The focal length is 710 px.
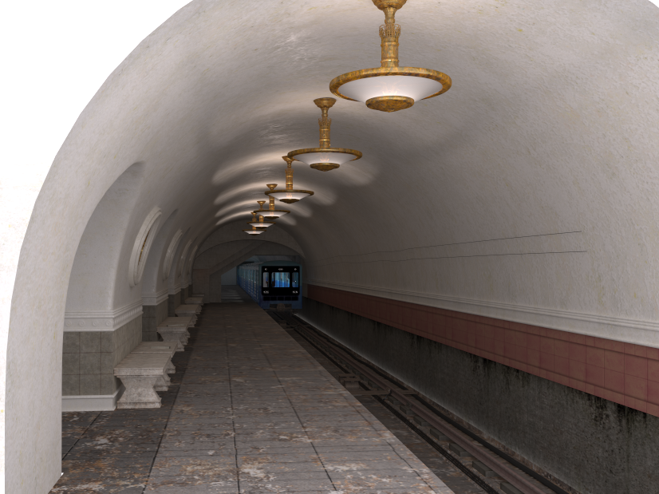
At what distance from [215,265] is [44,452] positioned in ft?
97.2

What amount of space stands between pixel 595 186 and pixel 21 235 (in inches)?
223

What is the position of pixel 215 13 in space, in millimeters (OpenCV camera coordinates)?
(-812, -1667, 5058)

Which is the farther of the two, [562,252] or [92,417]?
[562,252]

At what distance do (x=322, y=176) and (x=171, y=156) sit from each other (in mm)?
8187

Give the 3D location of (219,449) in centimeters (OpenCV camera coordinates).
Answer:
(-106, 195, 674)

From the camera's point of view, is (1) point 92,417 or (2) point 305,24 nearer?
(2) point 305,24

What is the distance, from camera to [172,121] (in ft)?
23.2

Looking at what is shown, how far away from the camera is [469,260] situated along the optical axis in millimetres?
12028

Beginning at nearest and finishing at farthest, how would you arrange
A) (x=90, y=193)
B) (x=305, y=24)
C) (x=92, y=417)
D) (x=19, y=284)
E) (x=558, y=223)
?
1. (x=19, y=284)
2. (x=90, y=193)
3. (x=305, y=24)
4. (x=92, y=417)
5. (x=558, y=223)

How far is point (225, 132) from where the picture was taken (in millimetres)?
9783

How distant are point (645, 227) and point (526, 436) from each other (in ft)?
14.2

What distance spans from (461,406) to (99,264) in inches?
288

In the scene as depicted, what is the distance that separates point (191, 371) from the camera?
38.8 ft

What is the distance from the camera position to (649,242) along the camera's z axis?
23.0 feet

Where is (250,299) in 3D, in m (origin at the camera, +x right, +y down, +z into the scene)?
(-4.31, 2.89, 38.56)

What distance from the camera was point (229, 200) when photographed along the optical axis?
21.0 m

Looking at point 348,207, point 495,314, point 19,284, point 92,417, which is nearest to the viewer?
point 19,284

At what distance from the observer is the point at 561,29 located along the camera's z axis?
5888mm

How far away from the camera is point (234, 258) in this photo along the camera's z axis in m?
34.8

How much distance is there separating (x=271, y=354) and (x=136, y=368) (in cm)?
569

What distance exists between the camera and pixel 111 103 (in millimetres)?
4877

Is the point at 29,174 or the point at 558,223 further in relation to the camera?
the point at 558,223
